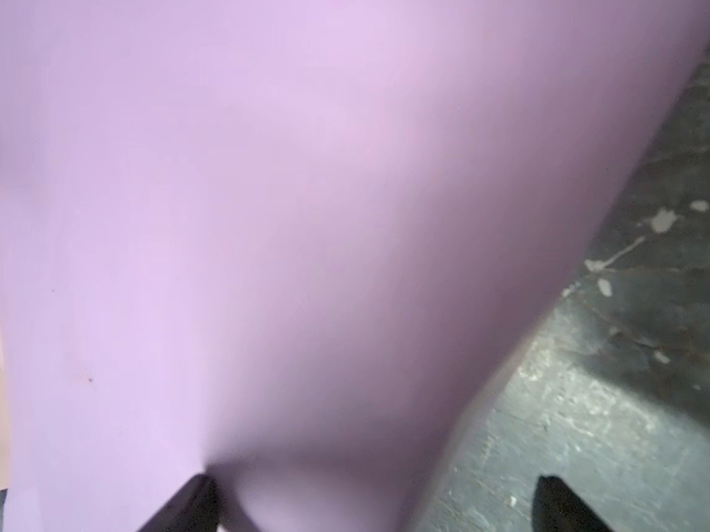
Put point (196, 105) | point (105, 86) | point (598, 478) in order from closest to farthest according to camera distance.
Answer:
point (196, 105), point (105, 86), point (598, 478)

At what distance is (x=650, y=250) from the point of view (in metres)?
0.097

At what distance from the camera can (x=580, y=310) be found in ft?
0.359

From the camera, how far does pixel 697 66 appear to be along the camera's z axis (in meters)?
0.084

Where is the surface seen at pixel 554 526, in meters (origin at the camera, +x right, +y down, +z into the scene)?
(0.040, 0.049, 0.081)

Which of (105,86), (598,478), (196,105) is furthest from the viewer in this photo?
(598,478)

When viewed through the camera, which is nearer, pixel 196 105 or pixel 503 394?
pixel 196 105

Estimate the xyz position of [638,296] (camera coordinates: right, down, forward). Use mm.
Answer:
(72, 7, 101)

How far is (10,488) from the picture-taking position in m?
0.201

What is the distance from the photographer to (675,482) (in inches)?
4.20

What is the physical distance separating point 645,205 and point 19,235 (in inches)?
5.78

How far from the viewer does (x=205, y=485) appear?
0.291 feet

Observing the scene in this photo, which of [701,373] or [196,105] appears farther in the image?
[701,373]

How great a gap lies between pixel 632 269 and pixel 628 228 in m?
0.010

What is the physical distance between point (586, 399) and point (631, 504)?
3.1cm

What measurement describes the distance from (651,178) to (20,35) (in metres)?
0.134

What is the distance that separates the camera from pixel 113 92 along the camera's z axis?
8.2cm

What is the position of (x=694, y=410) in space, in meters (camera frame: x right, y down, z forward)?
(0.086, 0.034, 0.100)

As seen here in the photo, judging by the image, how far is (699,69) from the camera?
0.275ft

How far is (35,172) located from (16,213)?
17 millimetres

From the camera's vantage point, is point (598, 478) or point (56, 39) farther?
point (598, 478)

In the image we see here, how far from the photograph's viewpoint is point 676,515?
108 millimetres

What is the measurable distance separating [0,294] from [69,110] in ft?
0.224
